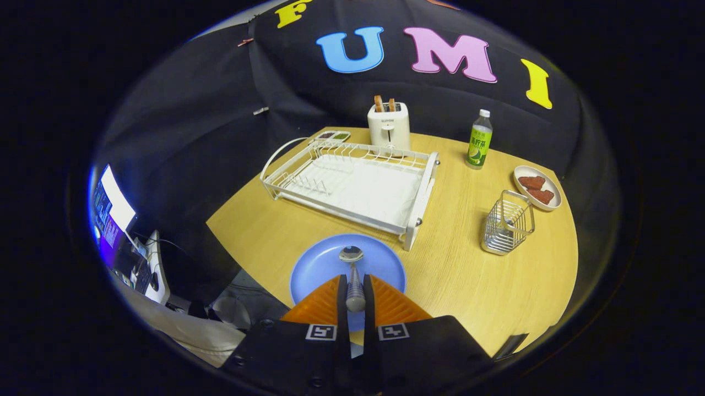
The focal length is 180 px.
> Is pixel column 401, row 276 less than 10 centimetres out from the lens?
no
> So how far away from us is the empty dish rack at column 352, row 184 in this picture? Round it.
approx. 46 centimetres
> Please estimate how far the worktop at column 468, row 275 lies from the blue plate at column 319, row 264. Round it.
approx. 26 centimetres
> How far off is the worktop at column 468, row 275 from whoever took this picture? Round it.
approx. 25 centimetres
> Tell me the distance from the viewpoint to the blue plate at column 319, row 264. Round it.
approx. 30 centimetres
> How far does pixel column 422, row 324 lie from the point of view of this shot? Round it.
approx. 6 centimetres
